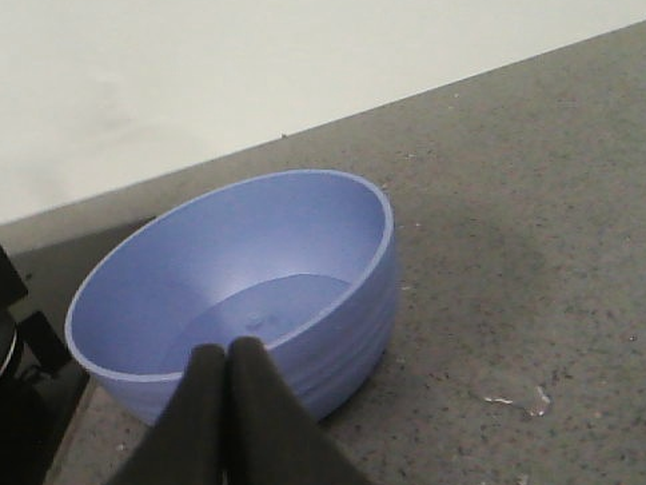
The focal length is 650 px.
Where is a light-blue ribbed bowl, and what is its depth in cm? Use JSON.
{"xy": [282, 258], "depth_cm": 34.8}
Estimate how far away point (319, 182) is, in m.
0.322
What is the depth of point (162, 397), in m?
0.230
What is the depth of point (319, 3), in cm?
53.9
